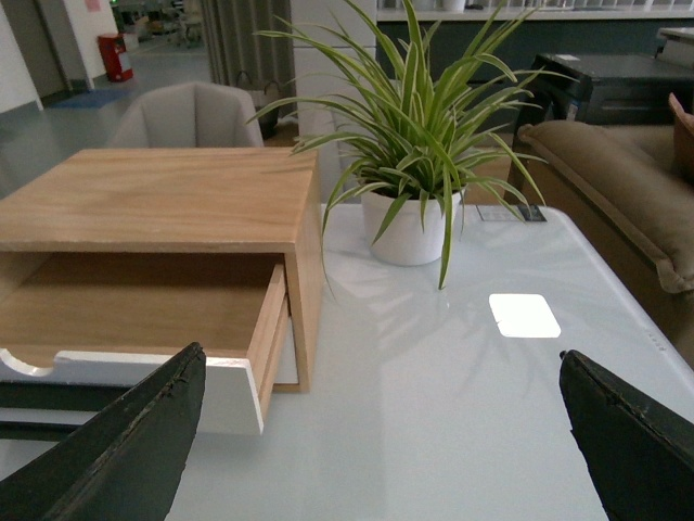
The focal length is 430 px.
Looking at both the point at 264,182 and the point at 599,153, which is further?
the point at 599,153

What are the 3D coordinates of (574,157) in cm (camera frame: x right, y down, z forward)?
(74.1, -35.2, 140.0)

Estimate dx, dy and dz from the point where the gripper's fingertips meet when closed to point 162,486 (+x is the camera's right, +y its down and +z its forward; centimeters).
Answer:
(-4.3, 1.9, -1.9)

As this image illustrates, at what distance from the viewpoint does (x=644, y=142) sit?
1.495 metres

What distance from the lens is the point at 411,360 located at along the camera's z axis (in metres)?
0.570

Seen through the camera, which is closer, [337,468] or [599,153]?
[337,468]

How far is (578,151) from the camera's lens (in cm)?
140.2

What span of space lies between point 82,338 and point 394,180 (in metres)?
0.444

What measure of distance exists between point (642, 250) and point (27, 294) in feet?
3.957

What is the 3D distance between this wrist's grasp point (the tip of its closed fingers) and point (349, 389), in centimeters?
44.8

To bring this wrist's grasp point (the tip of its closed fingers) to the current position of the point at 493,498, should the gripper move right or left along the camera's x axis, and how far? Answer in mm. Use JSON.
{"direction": "right", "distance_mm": 135}

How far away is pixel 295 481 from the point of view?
1.419ft

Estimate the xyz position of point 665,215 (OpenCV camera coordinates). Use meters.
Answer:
(0.760, -0.120, 1.022)

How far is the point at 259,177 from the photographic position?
0.525 metres

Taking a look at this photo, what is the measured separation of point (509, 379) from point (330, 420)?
0.758 feet

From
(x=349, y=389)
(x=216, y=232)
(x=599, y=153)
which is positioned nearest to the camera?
(x=216, y=232)

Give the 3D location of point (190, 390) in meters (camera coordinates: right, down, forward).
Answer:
(-0.033, 0.026, 0.089)

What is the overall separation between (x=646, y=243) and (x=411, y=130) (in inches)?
30.02

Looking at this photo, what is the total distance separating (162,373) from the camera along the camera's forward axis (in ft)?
0.279

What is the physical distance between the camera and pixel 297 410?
1.640ft

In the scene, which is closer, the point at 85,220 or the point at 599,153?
the point at 85,220

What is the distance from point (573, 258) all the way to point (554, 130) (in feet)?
3.230

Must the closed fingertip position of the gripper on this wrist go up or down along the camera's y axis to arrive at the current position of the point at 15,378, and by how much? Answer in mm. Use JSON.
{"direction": "down", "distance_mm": 59}

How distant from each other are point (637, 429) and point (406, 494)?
39.8 centimetres

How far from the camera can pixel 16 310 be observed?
444 millimetres

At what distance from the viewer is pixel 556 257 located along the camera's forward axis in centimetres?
77.7

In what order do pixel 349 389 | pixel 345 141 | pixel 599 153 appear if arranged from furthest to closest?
pixel 599 153, pixel 345 141, pixel 349 389
